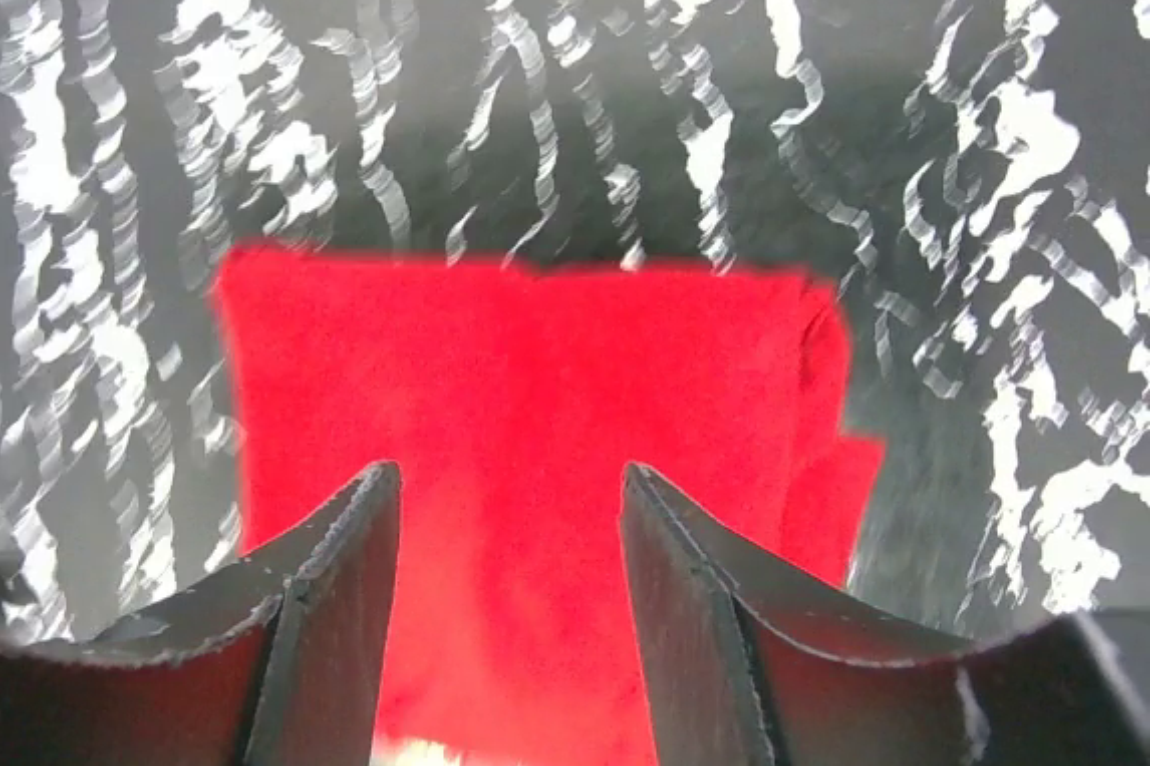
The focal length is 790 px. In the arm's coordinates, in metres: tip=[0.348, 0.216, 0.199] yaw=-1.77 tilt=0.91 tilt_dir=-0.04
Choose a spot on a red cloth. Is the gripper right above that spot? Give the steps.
Red cloth: pixel (510, 384)
Spot straight below the gripper: (591, 441)
Error right in the picture ~ -0.032 m
Error up in the picture ~ 0.022 m
Picture right, in the arm's axes = (cos(yaw), sin(yaw)) = (cos(-1.77), sin(-1.77)) = (-0.198, -0.980)
Picture up, in the arm's axes = (-sin(yaw), cos(yaw)) = (0.980, -0.198)
Move = error right * picture right + error up * picture up = -0.032 * (-0.198, -0.980) + 0.022 * (0.980, -0.198) = (0.028, 0.027) m
New position = tip + move = (0.348, 0.216) + (0.028, 0.027) = (0.376, 0.243) m
Length of the move = sqrt(0.028**2 + 0.027**2) = 0.039 m
Lined up (within 0.02 m)? 0.039 >= 0.02, so no
